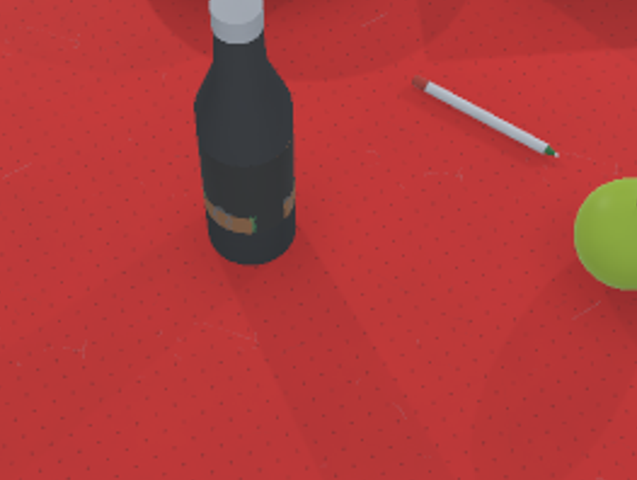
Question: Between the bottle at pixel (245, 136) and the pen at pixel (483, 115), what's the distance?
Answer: They're about 9.5 inches apart.

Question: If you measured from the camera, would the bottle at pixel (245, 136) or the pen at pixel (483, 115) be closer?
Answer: The bottle.

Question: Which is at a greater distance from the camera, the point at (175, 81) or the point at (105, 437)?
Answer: I think the point at (175, 81).

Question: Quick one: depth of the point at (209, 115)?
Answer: The depth is 36.8 inches.

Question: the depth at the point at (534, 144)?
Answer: I'd estimate 43.3 inches.

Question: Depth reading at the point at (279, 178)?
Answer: Around 38.7 inches.

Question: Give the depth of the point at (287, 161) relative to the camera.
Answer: About 38.5 inches.

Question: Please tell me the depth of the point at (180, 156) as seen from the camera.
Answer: It's about 43.5 inches away.

